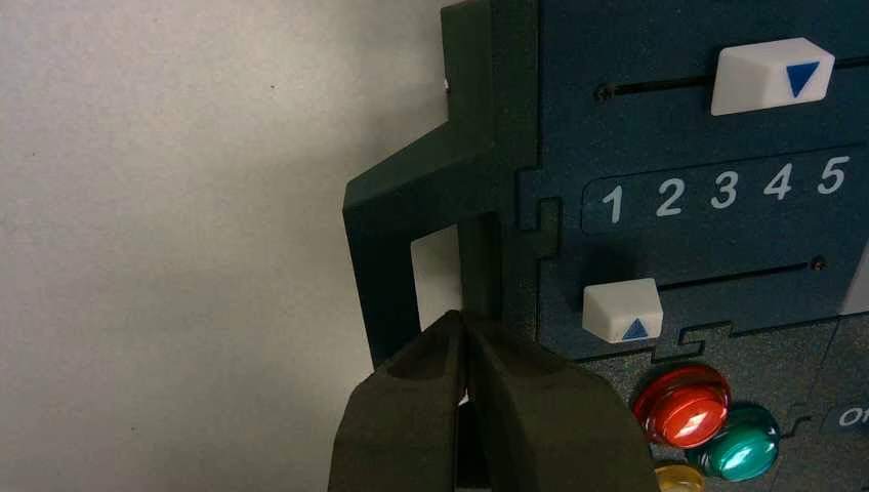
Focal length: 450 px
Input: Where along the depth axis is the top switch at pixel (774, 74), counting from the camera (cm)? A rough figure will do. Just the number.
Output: 9
